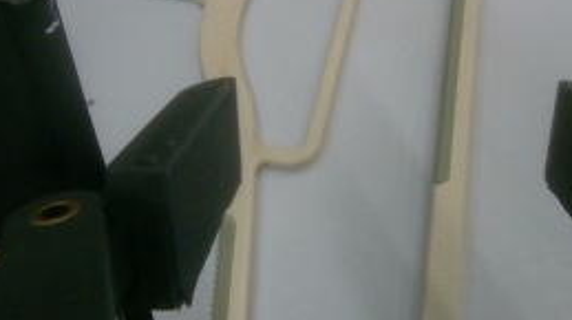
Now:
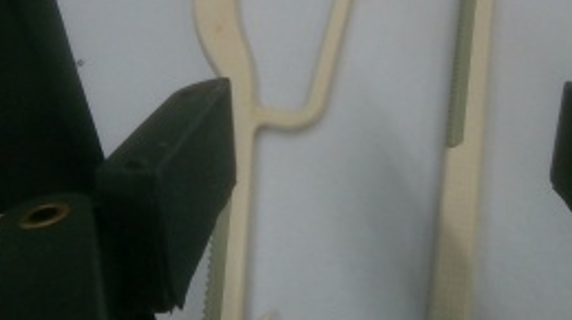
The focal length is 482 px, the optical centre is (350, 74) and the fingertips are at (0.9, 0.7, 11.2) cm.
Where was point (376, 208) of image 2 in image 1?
[369, 242]
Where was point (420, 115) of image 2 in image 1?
[410, 154]
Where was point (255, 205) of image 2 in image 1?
[257, 241]
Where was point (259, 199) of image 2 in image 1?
[261, 236]
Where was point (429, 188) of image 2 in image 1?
[418, 228]
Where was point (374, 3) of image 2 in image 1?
[367, 48]
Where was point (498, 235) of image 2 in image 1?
[481, 265]
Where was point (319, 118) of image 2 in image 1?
[317, 154]
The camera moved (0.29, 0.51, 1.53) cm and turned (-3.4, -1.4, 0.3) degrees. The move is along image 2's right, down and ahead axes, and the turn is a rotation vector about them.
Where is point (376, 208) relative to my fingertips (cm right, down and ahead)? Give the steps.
Same point in image 1: (369, 242)
Lens distortion: small
With the camera's turn undone = (369, 242) rotated by (3.4, 1.4, -0.3) degrees = (381, 211)
Disparity in x = 381 - 376 = 5 px, too small to triangulate
Estimated depth ≈ 16.2 cm
Right of the camera = (x - centre x) × depth / focal length = (376 - 350) × 16.2 / 482 = 0.9 cm
Down from the camera = (y - centre y) × depth / focal length = (208 - 74) × 16.2 / 482 = 4.5 cm
Offset = (right, down, depth) - fingertips = (0.9, 4.5, 16.2) - (0.9, 0.7, 11.2) = (0.0, 3.8, 5.0) cm
If I closed now, would that point be between the fingertips? no
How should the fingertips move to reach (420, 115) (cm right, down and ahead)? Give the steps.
Same point in image 1: (410, 154)
Lens distortion: small
With the camera's turn undone = (410, 154) rotated by (3.4, 1.4, -0.3) degrees = (422, 125)
Disparity in y = 125 - 115 = 10 px
Pixels from centre = 125 - 74 = 51 px
Depth = (focal length × move down - pixels from centre × move ahead) / disparity = (482 × 0.51 - 51 × 1.53) / 10 = (245.82 - 78.03) / 10 = 167.79 / 10 = 16.8 cm
Right of the camera = (x - centre x) × depth / focal length = (420 - 350) × 16.8 / 482 = 2.4 cm
Down from the camera = (y - centre y) × depth / focal length = (115 - 74) × 16.8 / 482 = 1.4 cm
Offset = (right, down, depth) - fingertips = (2.4, 1.4, 16.8) - (0.9, 0.7, 11.2) = (1.5, 0.7, 5.6) cm
If I closed now, would that point be between the fingertips? no
